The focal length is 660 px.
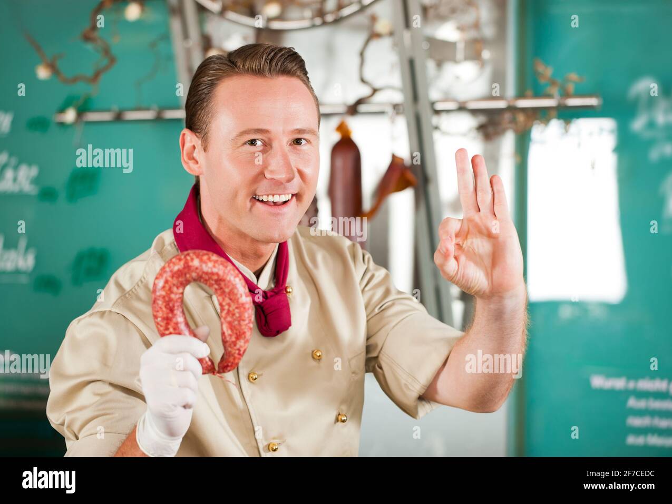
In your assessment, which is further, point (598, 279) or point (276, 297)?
point (598, 279)

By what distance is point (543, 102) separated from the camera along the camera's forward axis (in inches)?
83.9

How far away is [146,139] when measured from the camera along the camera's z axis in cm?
207

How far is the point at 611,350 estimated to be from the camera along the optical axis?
216 centimetres

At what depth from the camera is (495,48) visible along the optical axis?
7.02ft

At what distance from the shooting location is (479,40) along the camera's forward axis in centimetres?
214

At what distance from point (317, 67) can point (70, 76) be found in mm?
778

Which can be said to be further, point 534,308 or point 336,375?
point 534,308

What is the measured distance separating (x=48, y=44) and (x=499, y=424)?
75.3 inches

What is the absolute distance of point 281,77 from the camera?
153 cm

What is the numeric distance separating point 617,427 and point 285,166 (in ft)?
4.75

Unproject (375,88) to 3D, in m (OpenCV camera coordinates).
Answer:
(0.13, -0.53, 2.13)

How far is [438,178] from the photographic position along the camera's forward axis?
7.08 feet

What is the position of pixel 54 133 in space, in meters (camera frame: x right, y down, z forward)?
(-0.89, -0.37, 2.07)

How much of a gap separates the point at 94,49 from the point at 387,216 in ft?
3.53

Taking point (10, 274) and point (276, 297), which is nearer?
point (276, 297)

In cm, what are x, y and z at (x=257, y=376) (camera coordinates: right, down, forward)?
(-18, 28, 150)

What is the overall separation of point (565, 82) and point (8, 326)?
1951 mm

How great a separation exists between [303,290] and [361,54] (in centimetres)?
91

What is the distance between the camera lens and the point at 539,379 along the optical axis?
7.18 ft

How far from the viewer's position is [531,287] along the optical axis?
2.16m
